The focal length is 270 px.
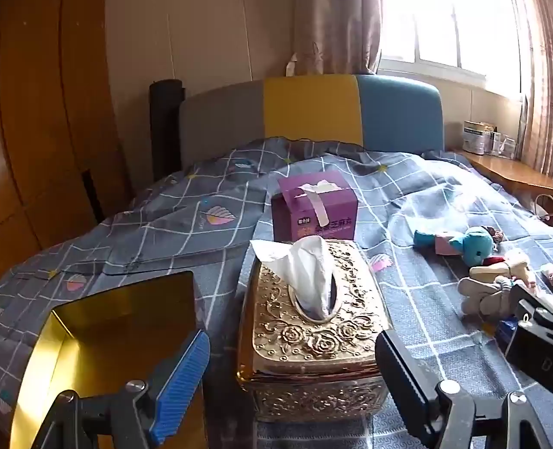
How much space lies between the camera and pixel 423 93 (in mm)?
901

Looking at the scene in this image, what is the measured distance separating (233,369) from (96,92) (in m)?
1.528

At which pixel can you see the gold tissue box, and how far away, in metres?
(319, 338), 0.169 metres

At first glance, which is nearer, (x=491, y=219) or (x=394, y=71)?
(x=491, y=219)

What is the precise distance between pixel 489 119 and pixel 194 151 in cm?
162.0

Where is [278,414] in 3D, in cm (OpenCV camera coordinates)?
(-0.1, 15.5, 17.7)

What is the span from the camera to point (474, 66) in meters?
1.029

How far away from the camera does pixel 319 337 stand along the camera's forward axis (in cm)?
16.9

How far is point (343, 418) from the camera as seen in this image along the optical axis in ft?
0.610

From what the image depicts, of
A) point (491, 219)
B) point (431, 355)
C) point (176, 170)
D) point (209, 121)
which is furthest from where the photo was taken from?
point (176, 170)

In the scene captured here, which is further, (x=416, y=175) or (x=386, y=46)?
(x=386, y=46)

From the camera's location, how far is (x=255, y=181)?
2.183 ft

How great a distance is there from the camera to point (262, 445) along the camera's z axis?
0.177 metres

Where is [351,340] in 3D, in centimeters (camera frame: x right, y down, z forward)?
(5.2, 8.0, 16.6)

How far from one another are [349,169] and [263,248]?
2.305ft

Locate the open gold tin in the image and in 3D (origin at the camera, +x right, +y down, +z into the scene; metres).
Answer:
(95, 346), at (-0.280, 0.173, 0.301)

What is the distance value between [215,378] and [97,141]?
1380 mm

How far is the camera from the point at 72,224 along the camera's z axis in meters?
0.944

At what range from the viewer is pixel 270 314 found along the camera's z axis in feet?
0.640
